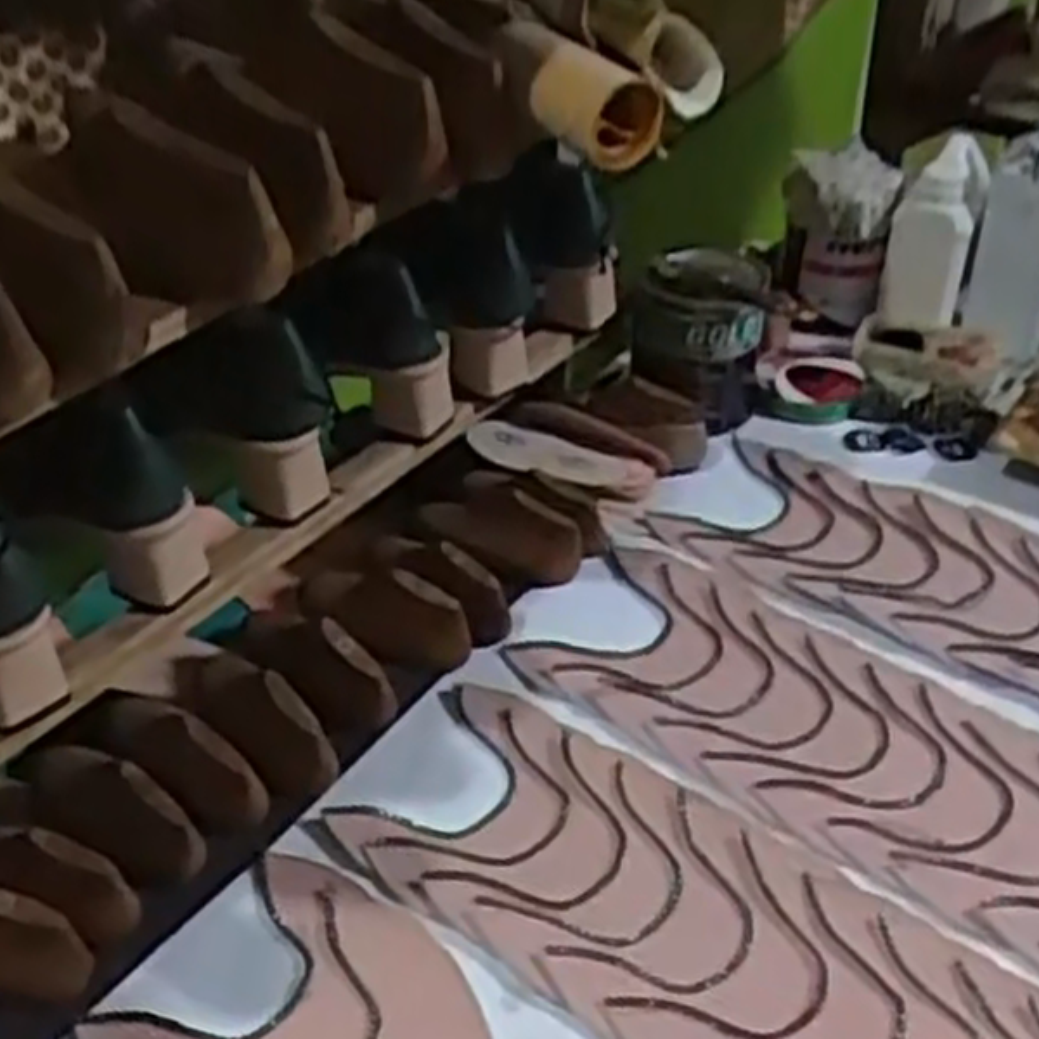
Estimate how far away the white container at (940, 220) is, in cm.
120.2
